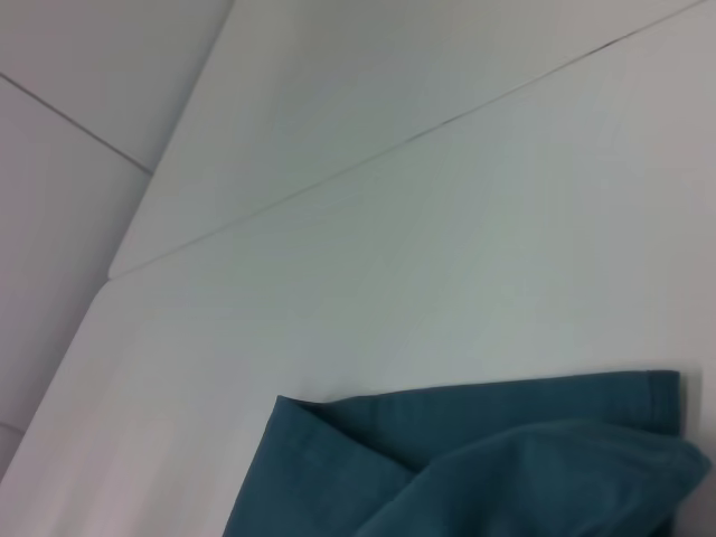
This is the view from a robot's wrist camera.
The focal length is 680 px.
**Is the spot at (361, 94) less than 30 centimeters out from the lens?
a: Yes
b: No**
b

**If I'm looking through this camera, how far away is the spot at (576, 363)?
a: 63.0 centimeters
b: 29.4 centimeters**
b

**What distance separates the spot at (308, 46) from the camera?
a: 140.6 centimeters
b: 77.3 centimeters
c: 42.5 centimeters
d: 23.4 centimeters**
b

